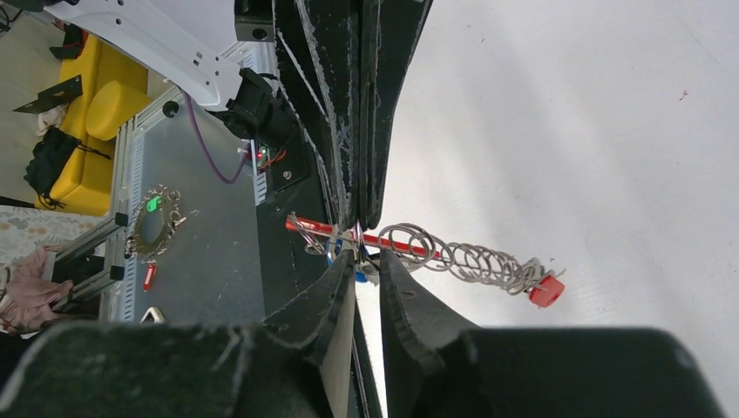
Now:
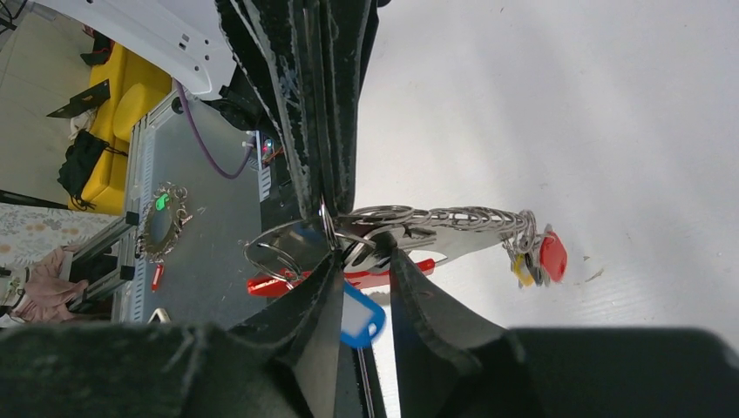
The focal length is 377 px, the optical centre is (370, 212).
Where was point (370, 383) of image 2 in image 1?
[364, 371]
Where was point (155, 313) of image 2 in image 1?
[148, 312]
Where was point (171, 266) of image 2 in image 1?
[163, 266]
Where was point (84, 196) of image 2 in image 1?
[54, 195]
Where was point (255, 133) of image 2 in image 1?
[250, 140]
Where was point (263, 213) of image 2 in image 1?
[259, 217]
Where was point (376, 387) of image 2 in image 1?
[369, 375]
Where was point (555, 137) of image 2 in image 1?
[527, 155]
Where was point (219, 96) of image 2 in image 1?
[225, 108]
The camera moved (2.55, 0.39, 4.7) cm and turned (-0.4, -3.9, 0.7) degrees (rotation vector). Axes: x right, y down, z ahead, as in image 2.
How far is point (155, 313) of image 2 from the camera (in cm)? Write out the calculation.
Match in image 1: (148, 312)
Lens distortion: small
With the camera's turn undone = (148, 312) rotated by (0.4, 3.9, -0.7) degrees = (183, 308)
Disparity in x = 183 - 155 = 28 px
Pixels from centre = 183 - 370 = -187 px
Depth = (focal length * move right - pixels from centre * move ahead) / disparity = (377 * 2.55 - (-187) * 4.7) / 28 = (961.35 - (-878.9)) / 28 = 1840.25 / 28 = 65.7 cm
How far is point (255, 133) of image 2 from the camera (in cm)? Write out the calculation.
Match in image 1: (250, 140)
Lens distortion: small
With the camera's turn undone = (250, 140) rotated by (0.4, 3.9, -0.7) degrees = (277, 140)
Disparity in x = 277 - 255 = 22 px
Pixels from centre = 277 - 370 = -93 px
Depth = (focal length * move right - pixels from centre * move ahead) / disparity = (377 * 2.55 - (-93) * 4.7) / 22 = (961.35 - (-437.1)) / 22 = 1398.45 / 22 = 63.6 cm
